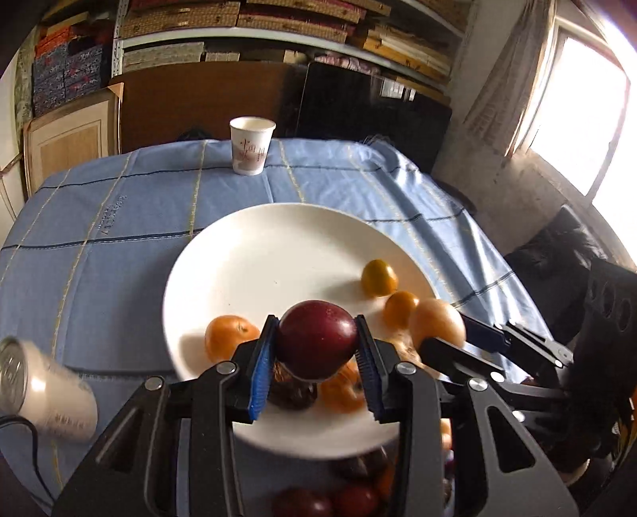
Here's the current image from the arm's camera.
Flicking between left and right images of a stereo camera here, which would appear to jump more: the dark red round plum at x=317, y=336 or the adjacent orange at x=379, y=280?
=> the dark red round plum
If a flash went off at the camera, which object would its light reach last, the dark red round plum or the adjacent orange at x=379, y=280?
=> the adjacent orange
